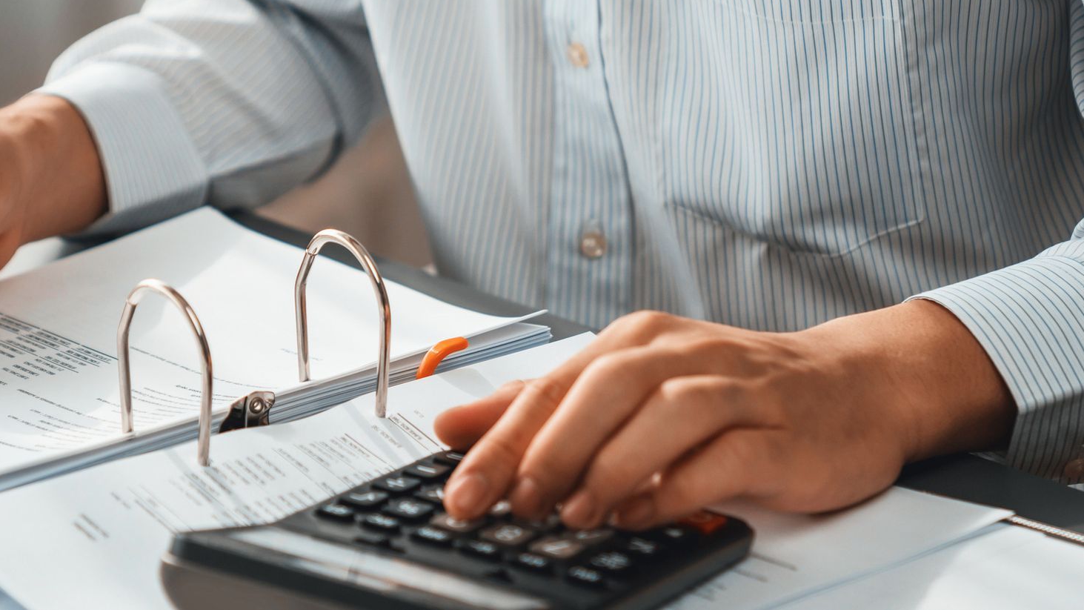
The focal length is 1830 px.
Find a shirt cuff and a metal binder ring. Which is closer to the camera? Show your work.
Shirt cuff: at (135, 144), depth ≈ 76.2 cm
Metal binder ring: at (377, 293), depth ≈ 55.5 cm
Depths: 55.5 < 76.2
Closer to the camera: metal binder ring
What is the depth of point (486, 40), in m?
0.825
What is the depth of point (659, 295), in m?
0.795
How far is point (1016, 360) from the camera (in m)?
0.555
